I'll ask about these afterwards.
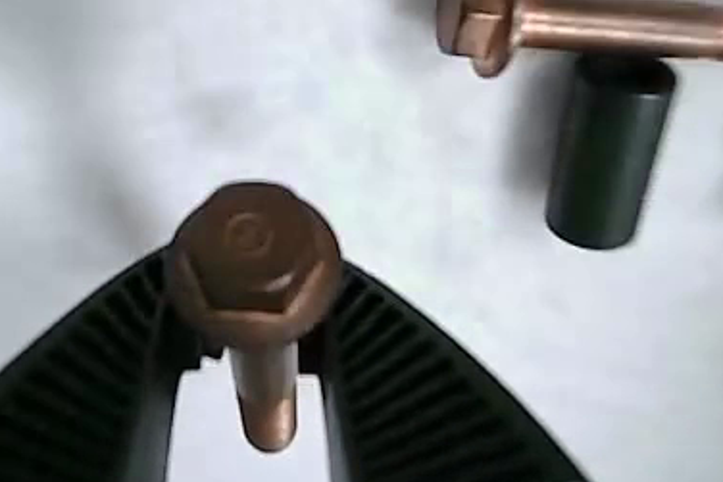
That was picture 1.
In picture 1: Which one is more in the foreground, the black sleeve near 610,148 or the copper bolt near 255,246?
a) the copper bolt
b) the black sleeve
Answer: a)
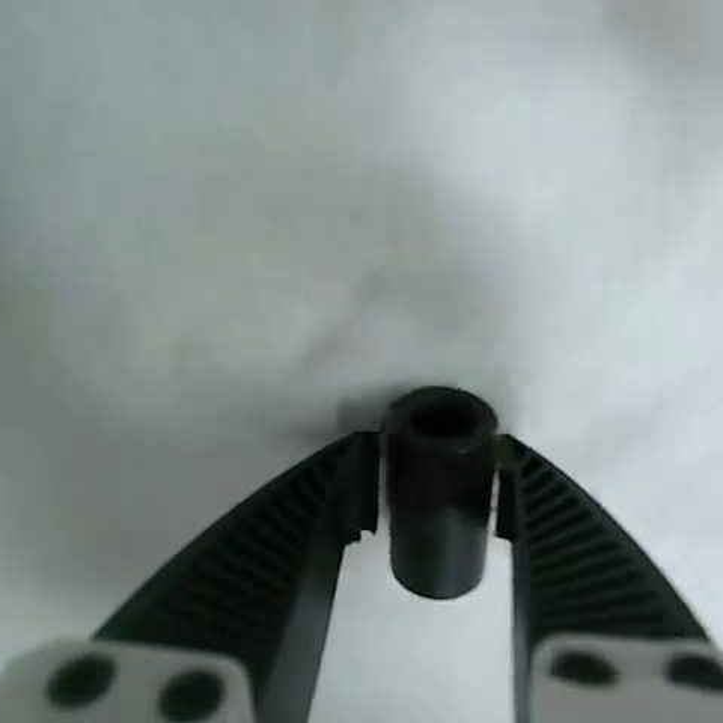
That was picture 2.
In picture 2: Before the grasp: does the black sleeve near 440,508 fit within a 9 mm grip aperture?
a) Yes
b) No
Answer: b)
